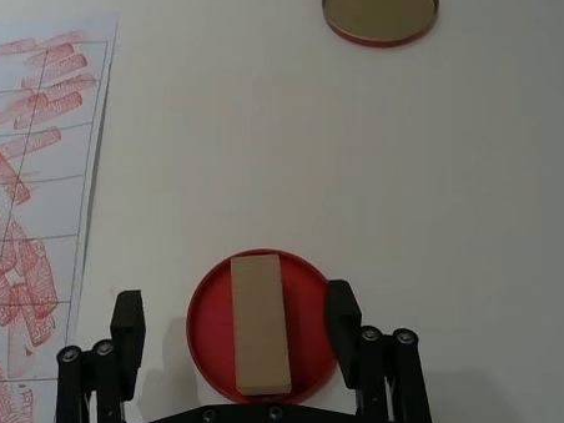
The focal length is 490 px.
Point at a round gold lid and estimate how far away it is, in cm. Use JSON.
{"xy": [379, 3], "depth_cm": 29.0}
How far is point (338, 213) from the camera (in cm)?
22.8
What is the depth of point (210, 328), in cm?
20.3
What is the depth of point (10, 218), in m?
0.25
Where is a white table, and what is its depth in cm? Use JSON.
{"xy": [472, 189], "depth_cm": 22.6}
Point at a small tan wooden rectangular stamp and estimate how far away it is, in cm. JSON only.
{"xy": [261, 323], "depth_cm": 17.3}
